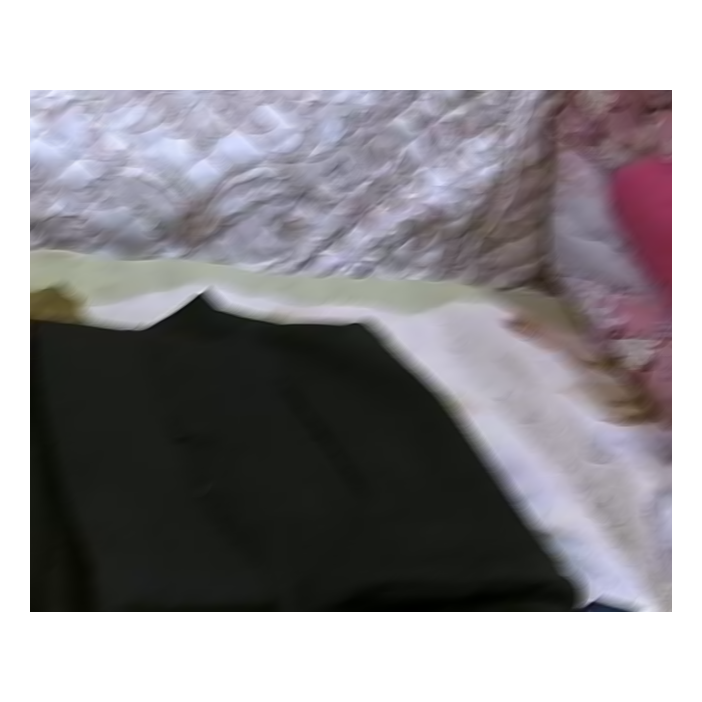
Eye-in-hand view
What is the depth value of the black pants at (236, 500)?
Approx. 19.6 cm
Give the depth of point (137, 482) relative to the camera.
Approx. 18.5 cm
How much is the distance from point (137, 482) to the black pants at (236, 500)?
Approx. 3.5 cm
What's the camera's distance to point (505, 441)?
Approx. 35.0 cm
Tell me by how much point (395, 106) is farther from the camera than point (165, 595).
Approx. 35.9 cm
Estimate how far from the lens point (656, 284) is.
Approx. 54.5 cm
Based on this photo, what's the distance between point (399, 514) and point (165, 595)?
Approx. 10.4 cm
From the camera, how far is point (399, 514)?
Approx. 21.9 cm
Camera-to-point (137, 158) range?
Approx. 42.0 cm
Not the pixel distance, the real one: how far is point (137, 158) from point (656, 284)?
Approx. 48.4 cm
